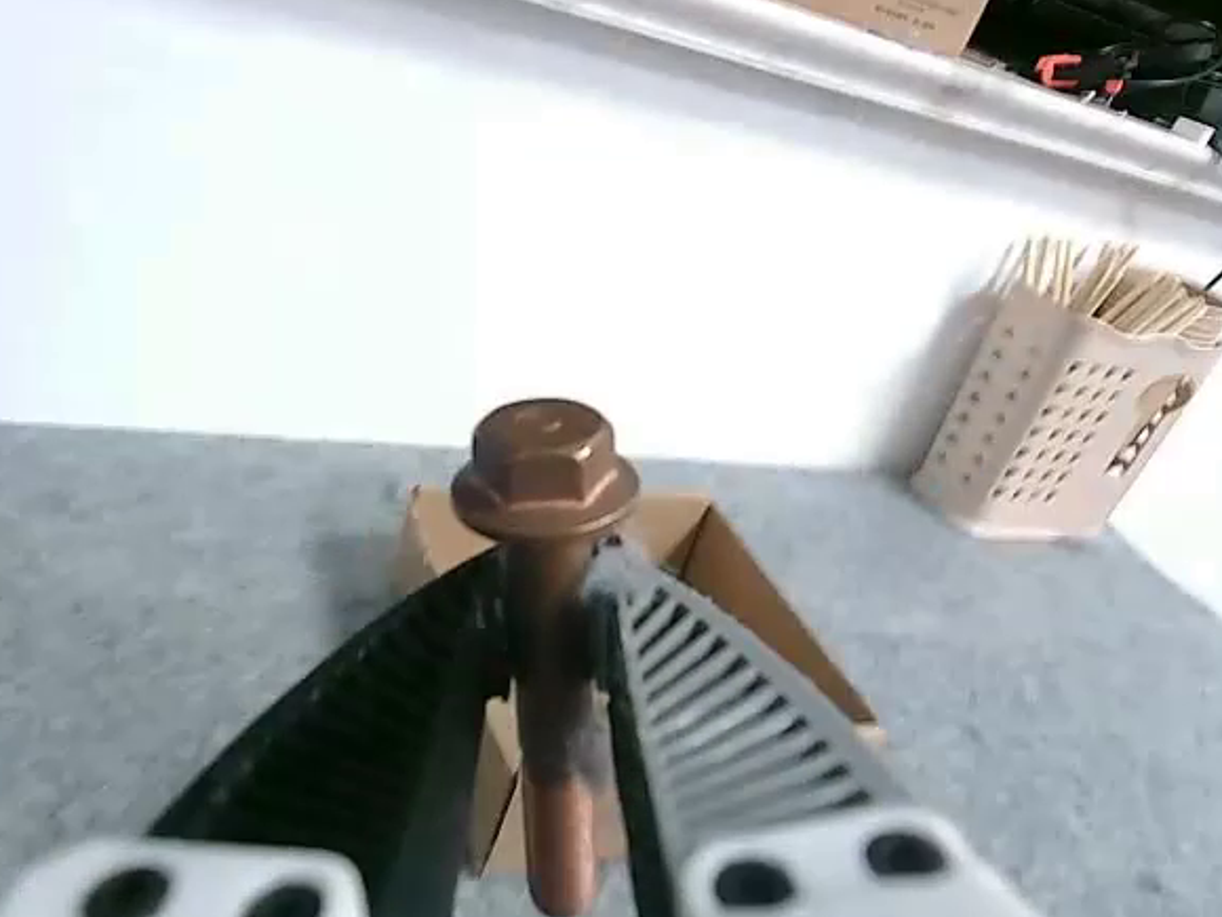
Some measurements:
Q: How broad is the pale perforated holder at (1071,414)? Round it.
A: 13 cm
Q: Please identify which of the copper bolt at (542,473) and the pale perforated holder at (1071,414) is nearest the camera.
A: the copper bolt
